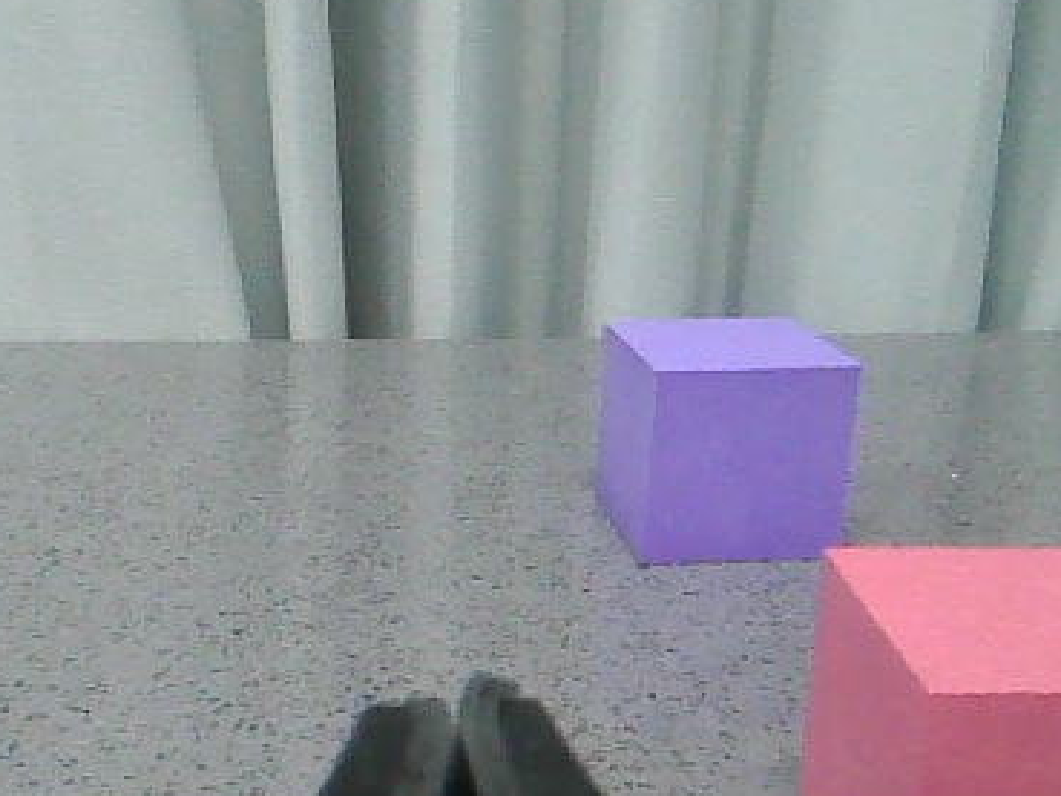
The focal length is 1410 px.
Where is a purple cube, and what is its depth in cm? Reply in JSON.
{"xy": [723, 415], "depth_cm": 39.9}
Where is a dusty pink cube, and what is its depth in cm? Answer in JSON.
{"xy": [1050, 754], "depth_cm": 22.6}
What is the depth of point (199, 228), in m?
0.635
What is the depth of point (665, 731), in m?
0.324
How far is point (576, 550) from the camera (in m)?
0.422
